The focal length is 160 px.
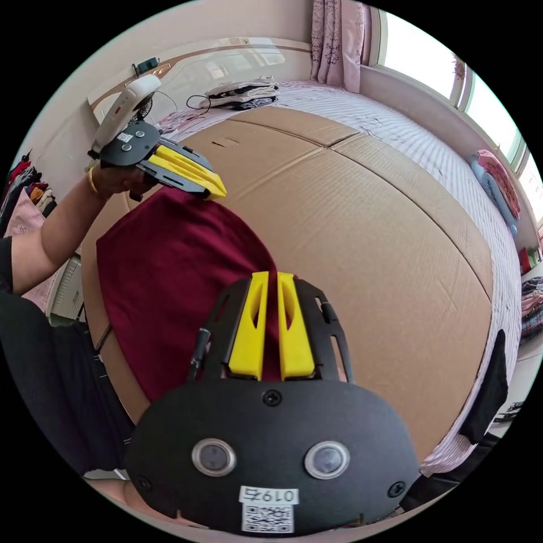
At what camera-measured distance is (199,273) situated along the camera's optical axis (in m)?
0.31

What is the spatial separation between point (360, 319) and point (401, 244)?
0.808 ft

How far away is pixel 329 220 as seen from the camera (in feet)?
1.18

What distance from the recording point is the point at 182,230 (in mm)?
349

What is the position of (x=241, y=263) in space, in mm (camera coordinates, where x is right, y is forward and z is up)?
(-56, 312, 32)

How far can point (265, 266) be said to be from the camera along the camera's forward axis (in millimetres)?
306

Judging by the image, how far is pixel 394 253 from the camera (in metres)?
0.32

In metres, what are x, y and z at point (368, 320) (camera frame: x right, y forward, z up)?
(0.202, 0.279, -0.083)

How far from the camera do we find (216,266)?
12.43 inches

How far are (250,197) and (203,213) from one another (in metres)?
0.13

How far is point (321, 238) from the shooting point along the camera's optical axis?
343mm

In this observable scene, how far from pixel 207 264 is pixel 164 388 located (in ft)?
0.96

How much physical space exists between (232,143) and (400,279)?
79.8 centimetres

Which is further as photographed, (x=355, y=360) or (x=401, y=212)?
(x=401, y=212)

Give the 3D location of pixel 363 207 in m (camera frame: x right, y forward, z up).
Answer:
(0.262, 0.369, 0.202)

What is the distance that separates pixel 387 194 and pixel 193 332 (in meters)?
0.66

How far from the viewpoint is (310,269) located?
0.32 m

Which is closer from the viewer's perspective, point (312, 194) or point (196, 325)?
point (196, 325)

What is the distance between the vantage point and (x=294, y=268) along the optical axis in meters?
0.32

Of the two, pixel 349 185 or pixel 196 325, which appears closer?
pixel 196 325

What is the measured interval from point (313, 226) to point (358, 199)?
0.19 m
